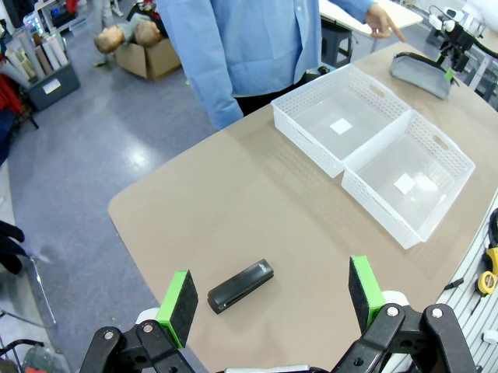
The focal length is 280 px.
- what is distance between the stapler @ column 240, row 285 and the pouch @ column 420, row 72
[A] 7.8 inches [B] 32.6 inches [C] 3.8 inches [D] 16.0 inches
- [B]
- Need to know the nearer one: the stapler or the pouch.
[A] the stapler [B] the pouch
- [A]
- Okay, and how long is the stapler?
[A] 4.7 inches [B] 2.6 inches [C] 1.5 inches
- [A]
